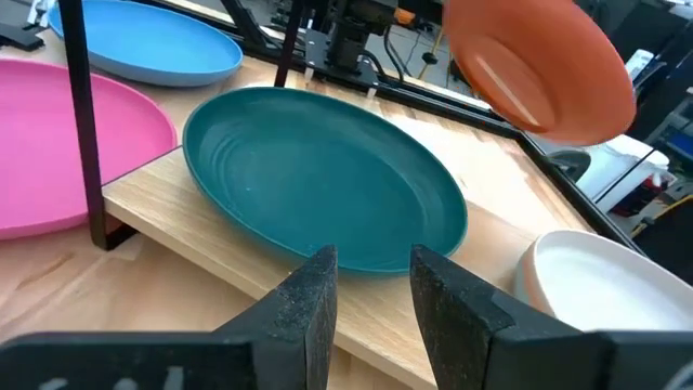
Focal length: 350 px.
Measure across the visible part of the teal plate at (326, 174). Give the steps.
Actual span ≈ 19.1 cm
Edge pixels: (191, 114), (457, 248)
Apparent span = √((457 − 191)² + (248 − 114)²) = 298 px
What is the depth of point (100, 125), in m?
0.29
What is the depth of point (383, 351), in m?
0.18
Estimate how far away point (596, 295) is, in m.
0.28
